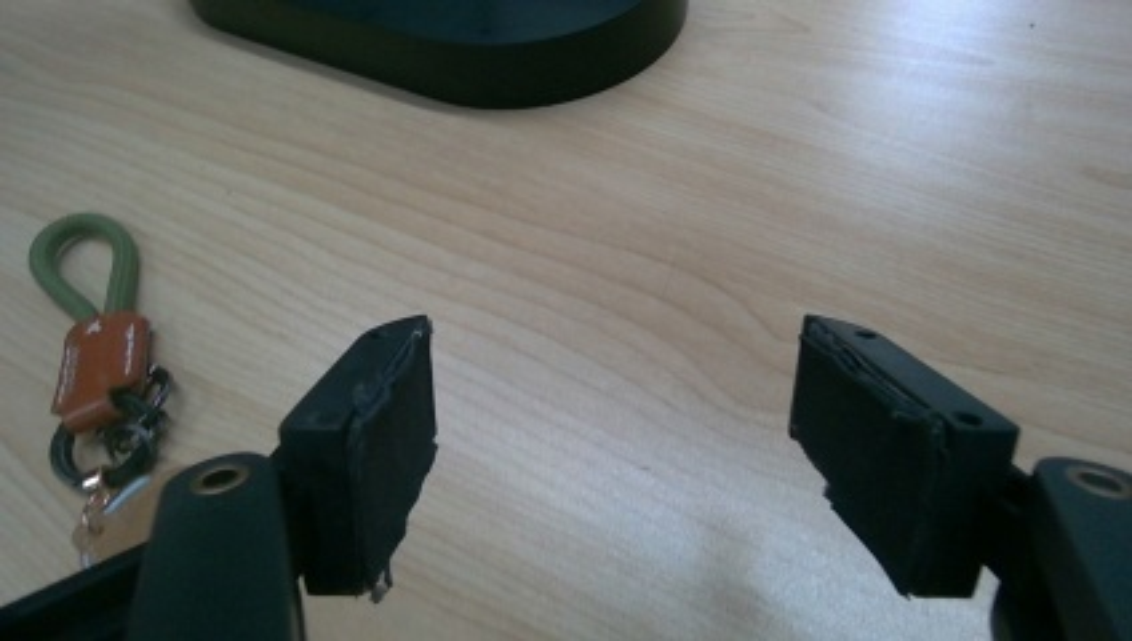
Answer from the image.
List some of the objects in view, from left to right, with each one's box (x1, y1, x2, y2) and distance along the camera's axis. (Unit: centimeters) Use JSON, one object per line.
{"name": "green cord keychain", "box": [29, 214, 171, 494], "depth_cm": 16.9}
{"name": "black monitor stand base", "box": [192, 0, 686, 110], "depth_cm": 22.2}

